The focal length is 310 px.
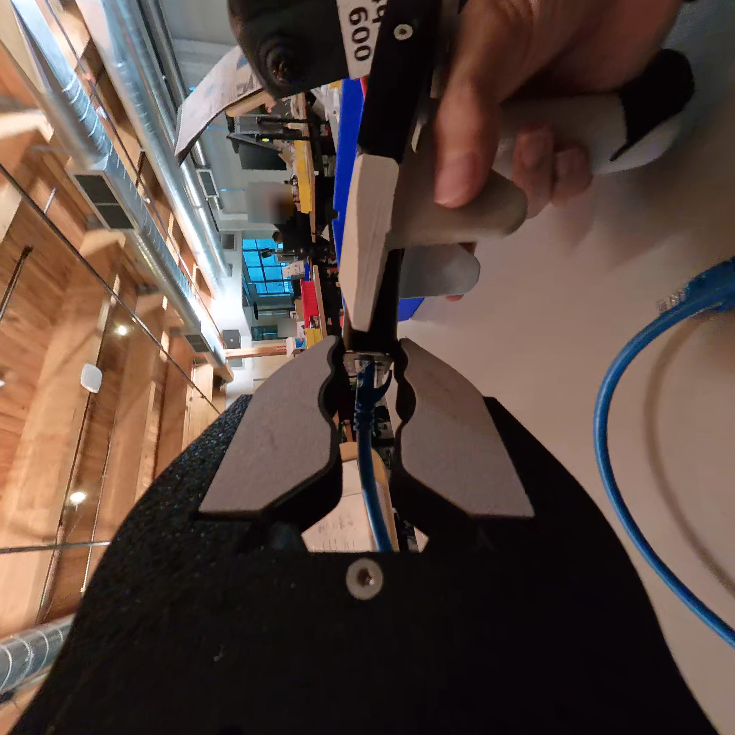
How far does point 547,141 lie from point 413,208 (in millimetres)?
69

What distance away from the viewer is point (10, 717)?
1.89 meters

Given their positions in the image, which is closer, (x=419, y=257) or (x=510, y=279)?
(x=419, y=257)

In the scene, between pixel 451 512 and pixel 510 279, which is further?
pixel 510 279

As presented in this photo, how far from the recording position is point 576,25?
0.11 metres

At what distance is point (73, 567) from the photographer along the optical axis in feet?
10.37

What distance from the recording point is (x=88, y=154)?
280.3 cm

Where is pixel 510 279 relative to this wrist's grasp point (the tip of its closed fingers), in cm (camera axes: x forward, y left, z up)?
(10.9, -11.7, 6.1)

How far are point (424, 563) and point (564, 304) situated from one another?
0.21 meters

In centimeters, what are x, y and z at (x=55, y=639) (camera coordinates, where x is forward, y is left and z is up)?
(201.9, 204.1, -177.8)

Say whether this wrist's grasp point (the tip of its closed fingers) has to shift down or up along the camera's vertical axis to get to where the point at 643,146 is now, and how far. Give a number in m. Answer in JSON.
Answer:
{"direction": "up", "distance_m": 0.080}

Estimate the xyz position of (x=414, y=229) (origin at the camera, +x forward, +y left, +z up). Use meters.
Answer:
(0.104, -0.016, 0.046)

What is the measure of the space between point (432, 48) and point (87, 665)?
0.545 ft

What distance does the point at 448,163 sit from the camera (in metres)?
0.10

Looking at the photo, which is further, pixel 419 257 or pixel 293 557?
pixel 419 257

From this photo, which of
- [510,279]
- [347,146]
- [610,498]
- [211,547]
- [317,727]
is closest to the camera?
[317,727]

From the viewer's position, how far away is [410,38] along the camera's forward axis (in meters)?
0.10

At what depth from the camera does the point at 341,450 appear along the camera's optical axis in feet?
1.45

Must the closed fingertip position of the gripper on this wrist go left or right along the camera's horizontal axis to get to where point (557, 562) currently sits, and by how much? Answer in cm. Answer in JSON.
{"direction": "right", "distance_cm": 3.4}

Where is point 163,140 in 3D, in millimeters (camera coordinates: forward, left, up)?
(4848, 3205, 3572)

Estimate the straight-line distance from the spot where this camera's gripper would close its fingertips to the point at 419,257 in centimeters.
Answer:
6.9

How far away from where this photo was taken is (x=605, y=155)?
0.13 meters

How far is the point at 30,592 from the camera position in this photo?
230.8cm

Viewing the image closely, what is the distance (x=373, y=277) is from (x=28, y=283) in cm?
441.9

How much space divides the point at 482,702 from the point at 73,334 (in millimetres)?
4462

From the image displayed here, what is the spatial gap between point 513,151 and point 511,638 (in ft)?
0.53

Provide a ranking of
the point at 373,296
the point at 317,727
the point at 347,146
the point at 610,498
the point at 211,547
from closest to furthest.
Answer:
1. the point at 317,727
2. the point at 211,547
3. the point at 373,296
4. the point at 610,498
5. the point at 347,146
